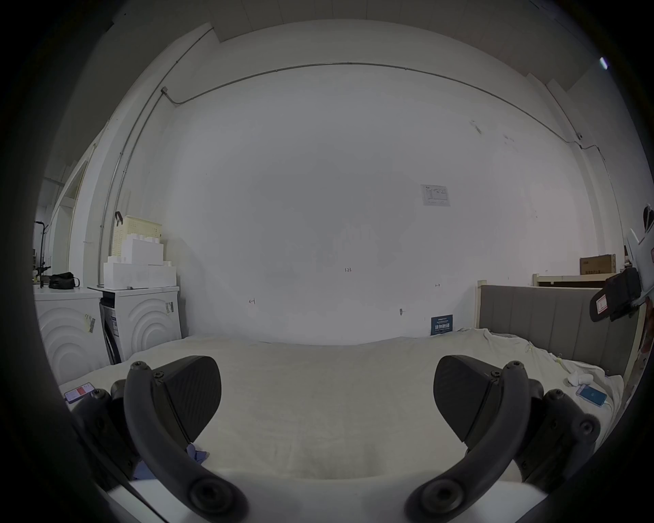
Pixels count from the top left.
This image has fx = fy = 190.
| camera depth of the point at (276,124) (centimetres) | 131.6 |
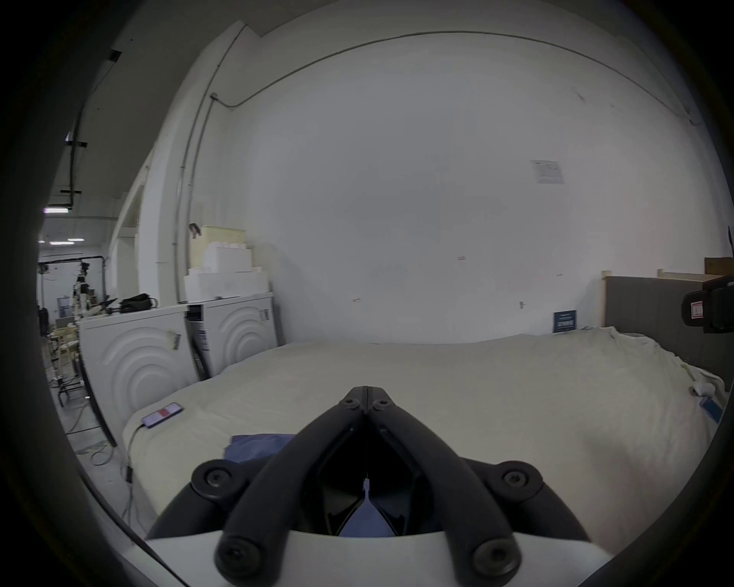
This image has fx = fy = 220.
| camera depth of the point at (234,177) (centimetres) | 163.9 |
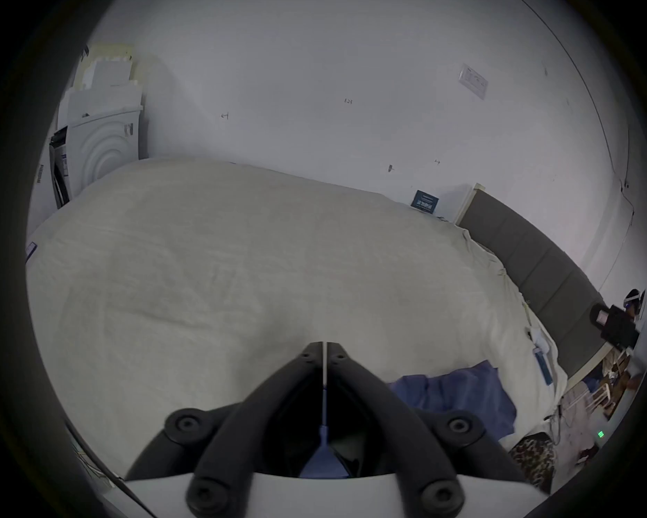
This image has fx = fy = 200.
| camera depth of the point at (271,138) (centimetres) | 91.5 |
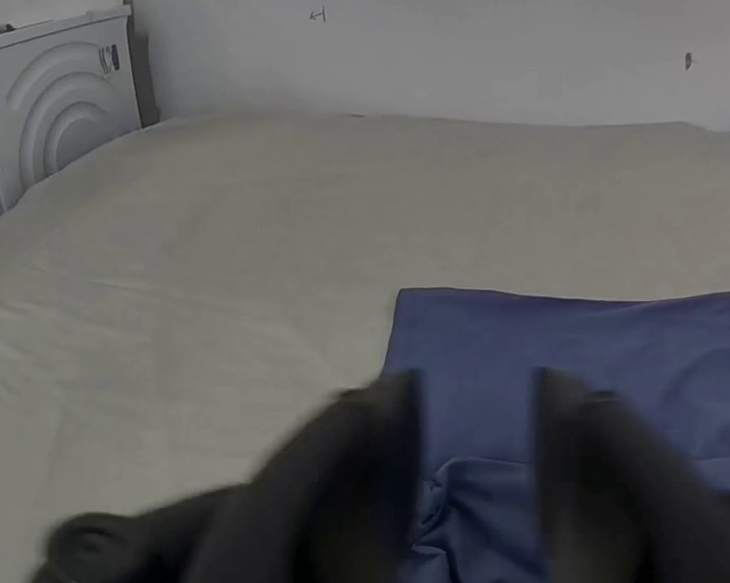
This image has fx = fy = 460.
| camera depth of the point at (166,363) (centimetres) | 45.9 |
